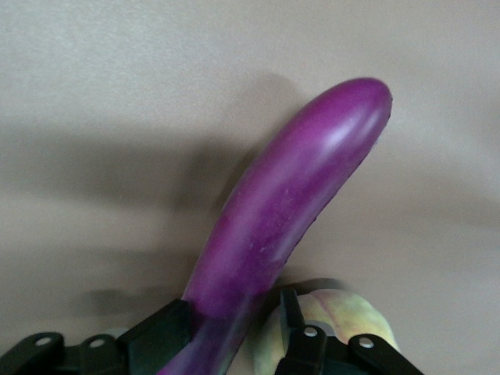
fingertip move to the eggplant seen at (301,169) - 29 millimetres right, then 74 millimetres up, then 39 millimetres back
